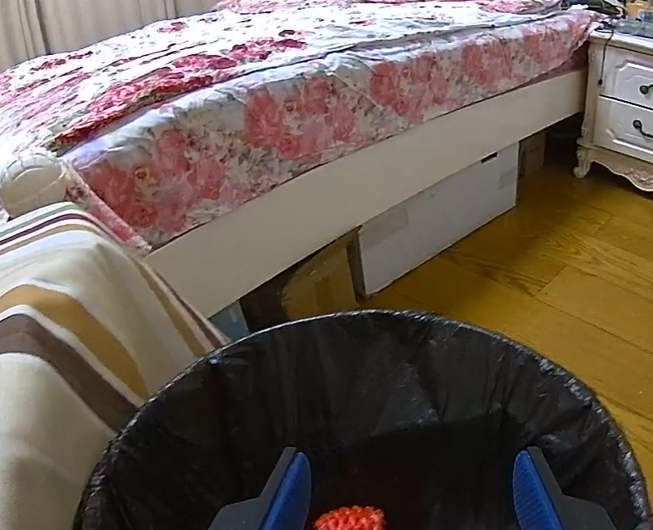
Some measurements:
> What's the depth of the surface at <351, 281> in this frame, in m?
1.139 meters
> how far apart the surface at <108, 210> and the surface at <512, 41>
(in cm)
102.4 centimeters
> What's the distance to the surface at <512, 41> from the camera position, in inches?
44.2 inches
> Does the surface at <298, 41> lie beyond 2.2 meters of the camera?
no
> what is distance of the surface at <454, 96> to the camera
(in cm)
106.7 centimeters
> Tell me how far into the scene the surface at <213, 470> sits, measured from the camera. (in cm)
28.1 centimeters
